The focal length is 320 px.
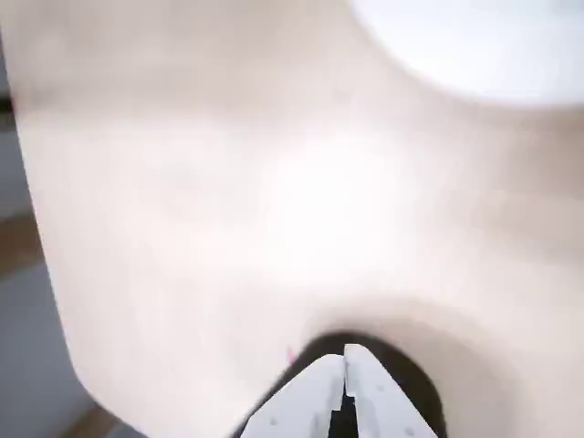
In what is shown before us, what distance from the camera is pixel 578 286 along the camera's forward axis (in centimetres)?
14.5

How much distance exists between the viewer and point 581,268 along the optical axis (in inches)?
5.60

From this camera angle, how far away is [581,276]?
14.3 centimetres
